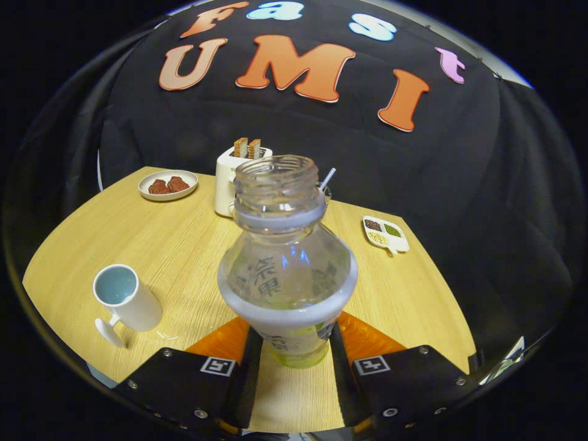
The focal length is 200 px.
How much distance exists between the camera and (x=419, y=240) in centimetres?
80.5

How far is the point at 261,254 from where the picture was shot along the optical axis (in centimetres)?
7.4

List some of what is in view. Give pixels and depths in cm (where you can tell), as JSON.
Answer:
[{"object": "clear plastic bottle", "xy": [286, 258]}, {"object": "striped straw", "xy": [327, 178], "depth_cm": 57.9}, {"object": "white cup", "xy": [127, 300]}, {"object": "white toaster", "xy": [226, 184], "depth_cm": 41.8}, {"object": "wooden table", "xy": [162, 244], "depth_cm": 34.7}]

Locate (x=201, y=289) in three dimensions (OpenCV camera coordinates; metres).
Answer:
(-0.153, 0.128, 0.287)

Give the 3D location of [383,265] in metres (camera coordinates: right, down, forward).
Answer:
(0.226, 0.129, 0.463)

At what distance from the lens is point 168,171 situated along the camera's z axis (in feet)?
1.940

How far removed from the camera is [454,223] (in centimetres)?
73.3

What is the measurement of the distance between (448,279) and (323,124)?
0.993 metres

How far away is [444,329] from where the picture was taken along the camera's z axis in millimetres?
289

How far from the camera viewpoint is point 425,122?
52.4cm

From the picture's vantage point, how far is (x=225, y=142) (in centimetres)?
64.5

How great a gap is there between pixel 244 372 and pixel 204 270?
29.7 centimetres

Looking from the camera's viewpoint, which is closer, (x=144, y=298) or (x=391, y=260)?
(x=144, y=298)

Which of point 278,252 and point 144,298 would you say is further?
point 144,298

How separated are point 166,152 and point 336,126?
67.6 cm

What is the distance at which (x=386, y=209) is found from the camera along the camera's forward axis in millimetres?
741

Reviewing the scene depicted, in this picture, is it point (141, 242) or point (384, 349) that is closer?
point (384, 349)

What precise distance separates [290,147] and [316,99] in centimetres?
21.3
